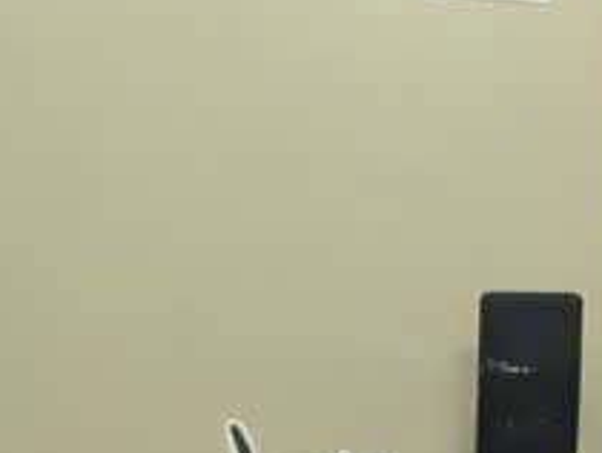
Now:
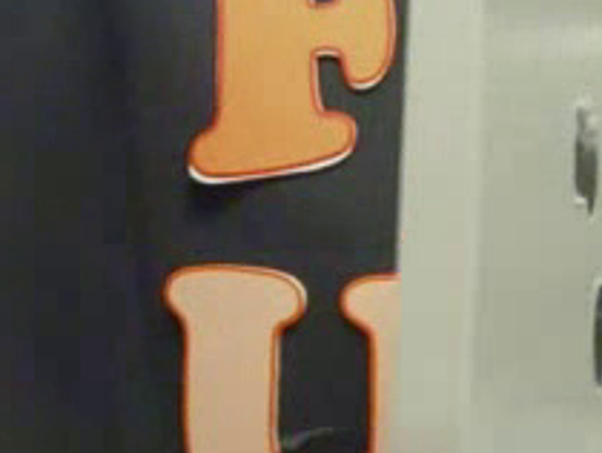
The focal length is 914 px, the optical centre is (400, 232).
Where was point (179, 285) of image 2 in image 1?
out of view
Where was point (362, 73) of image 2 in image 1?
out of view
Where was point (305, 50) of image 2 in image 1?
out of view
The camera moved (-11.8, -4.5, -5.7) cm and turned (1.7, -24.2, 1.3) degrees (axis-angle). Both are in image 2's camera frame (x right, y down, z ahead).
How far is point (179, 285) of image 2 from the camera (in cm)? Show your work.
In image 1: out of view, so can't triangulate
Depth ~ 89.3 cm
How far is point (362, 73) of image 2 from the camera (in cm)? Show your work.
In image 1: out of view, so can't triangulate
Depth ~ 86.4 cm
